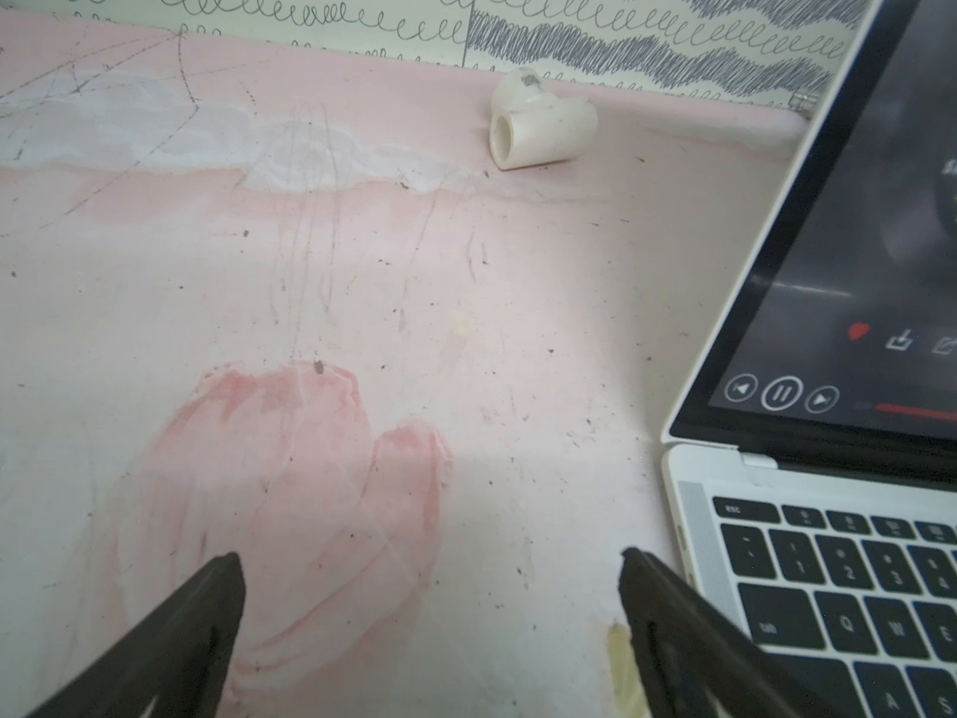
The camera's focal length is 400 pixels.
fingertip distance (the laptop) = 7.2in.
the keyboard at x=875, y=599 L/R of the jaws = Right.
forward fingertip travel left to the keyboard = 1.0in.
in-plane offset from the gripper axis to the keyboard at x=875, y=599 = Right: 6.1in; down: 1.9in.
